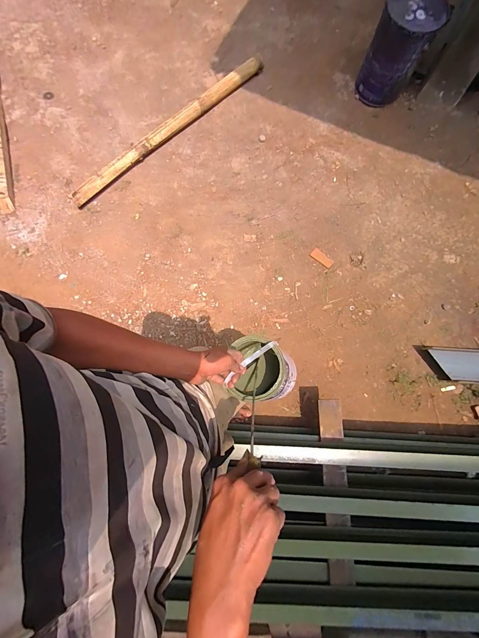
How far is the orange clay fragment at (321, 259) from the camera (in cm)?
143.0
